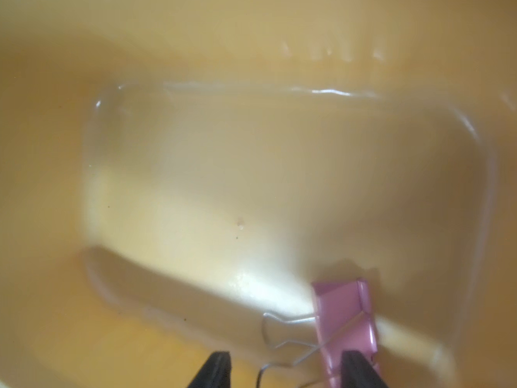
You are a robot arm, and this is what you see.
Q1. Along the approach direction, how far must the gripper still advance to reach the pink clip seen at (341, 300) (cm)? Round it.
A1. 3

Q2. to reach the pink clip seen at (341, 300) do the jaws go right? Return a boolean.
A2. True

